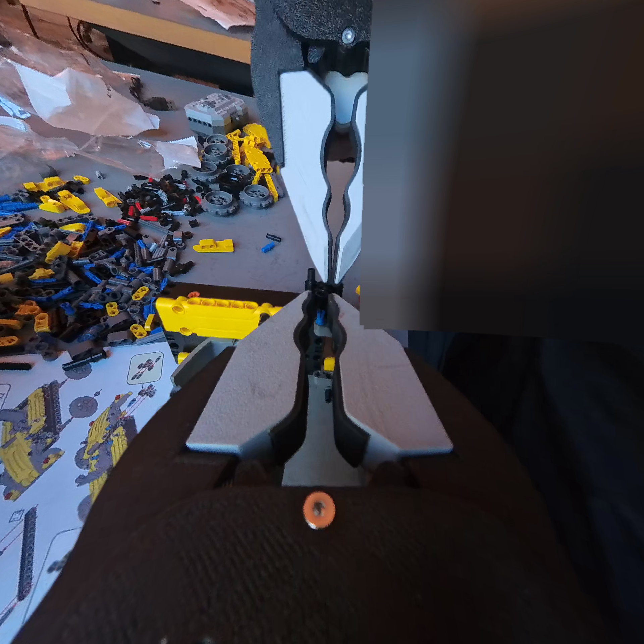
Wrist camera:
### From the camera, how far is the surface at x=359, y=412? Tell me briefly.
Depth: 72 mm.

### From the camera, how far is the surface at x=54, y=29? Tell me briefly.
Depth: 694 mm.

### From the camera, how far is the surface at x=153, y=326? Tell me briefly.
Depth: 211 mm.

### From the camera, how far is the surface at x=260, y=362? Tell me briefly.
Depth: 88 mm.

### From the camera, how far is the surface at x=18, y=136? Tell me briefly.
Depth: 294 mm.

